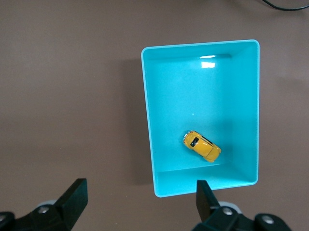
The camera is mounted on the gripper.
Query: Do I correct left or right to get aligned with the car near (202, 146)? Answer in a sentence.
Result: With respect to the fingers, the car near (202, 146) is located on the right.
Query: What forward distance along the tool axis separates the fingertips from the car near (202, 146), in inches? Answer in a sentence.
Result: Only counting the approach direction, the car near (202, 146) is forward of the fingertip plane by 12.1 inches.
